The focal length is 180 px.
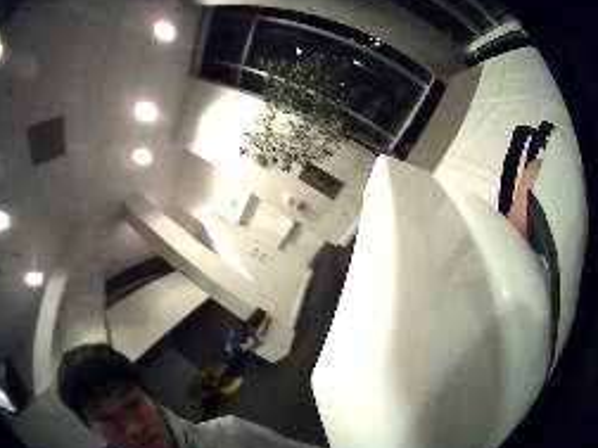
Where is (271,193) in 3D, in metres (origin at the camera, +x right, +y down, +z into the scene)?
(-0.490, -0.569, 3.311)

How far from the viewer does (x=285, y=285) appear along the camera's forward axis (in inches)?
155.66

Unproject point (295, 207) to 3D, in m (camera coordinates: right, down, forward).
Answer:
(-0.061, -0.309, 3.402)

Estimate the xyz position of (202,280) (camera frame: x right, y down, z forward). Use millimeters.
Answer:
(-1773, 1088, 3062)

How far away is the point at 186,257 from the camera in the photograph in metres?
2.96

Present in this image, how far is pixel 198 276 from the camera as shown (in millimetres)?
3051

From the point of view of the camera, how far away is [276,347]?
2.49m

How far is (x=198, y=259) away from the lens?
3.08 metres

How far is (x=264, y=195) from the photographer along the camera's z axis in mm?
3344

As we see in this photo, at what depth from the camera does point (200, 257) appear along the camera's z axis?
3.14 meters

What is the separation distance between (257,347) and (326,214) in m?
2.53

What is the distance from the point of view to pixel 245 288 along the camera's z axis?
125.68 inches

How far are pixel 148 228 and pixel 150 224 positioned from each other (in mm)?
109

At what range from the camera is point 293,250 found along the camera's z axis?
4.33 meters
